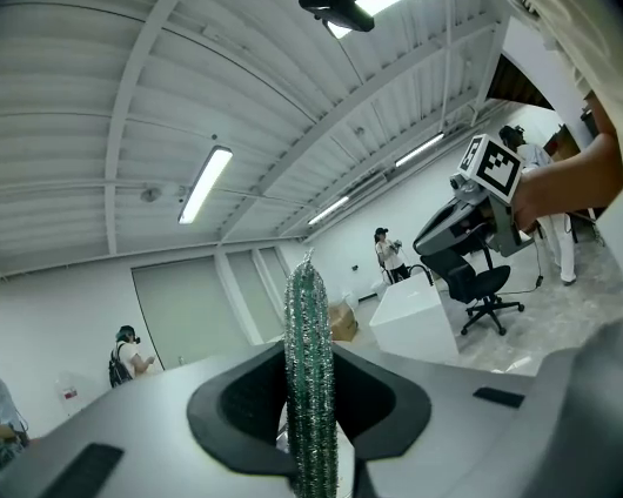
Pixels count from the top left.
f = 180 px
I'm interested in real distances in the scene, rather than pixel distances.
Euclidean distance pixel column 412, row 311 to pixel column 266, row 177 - 8.0 feet
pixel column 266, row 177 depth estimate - 7.9 feet
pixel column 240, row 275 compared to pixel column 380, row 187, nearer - pixel column 240, row 275
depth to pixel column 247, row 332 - 9.8 feet
